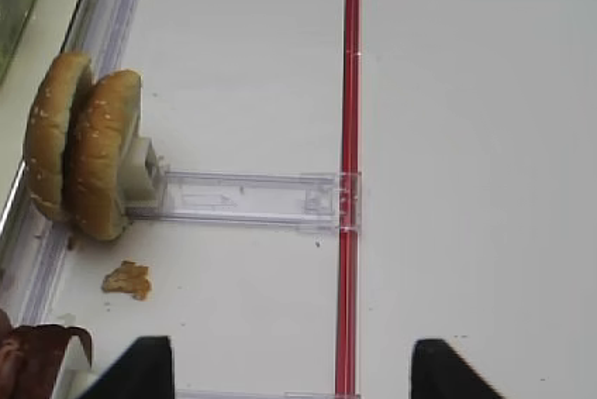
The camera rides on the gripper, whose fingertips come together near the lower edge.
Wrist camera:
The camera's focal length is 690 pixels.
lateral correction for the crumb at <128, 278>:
left
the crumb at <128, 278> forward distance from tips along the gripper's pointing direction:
23.2 centimetres
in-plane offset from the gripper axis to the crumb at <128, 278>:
left by 8.8 centimetres and down by 10.1 centimetres
